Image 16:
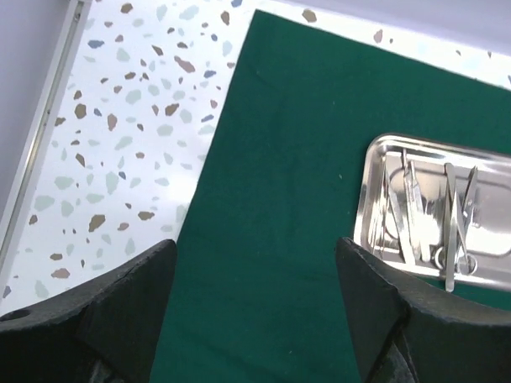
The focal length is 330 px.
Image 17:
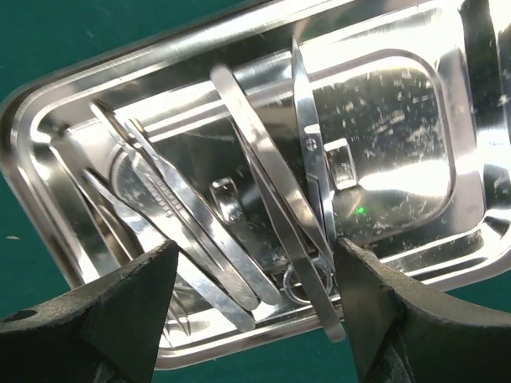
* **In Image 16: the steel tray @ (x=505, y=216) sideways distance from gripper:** right: 301 mm
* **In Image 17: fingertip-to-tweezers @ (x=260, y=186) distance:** 32 mm
